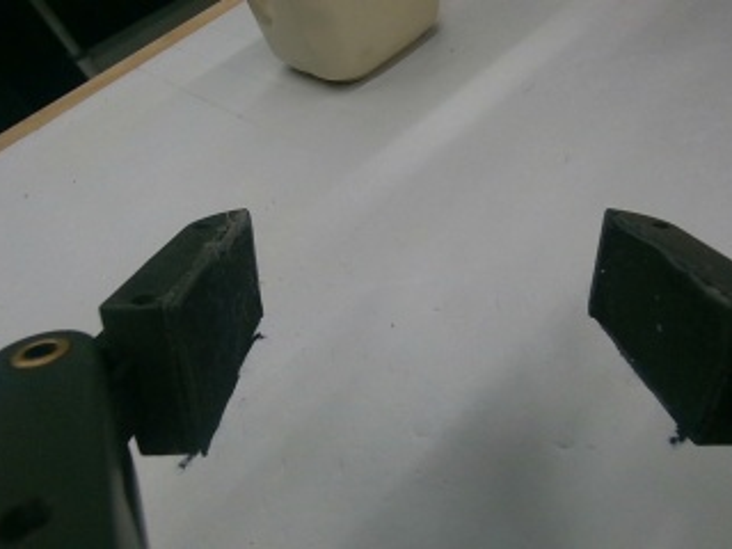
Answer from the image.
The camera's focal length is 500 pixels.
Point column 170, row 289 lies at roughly 3.1 in from the camera.
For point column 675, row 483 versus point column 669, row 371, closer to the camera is point column 669, row 371.
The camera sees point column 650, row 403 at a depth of 4.7 in.
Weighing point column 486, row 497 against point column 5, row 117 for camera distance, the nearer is point column 486, row 497.
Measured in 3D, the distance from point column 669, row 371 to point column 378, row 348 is 3.4 in.
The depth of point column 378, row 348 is 6.1 in.
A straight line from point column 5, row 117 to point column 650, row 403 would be 68.7 in long.
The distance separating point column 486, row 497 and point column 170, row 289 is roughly 3.4 in.
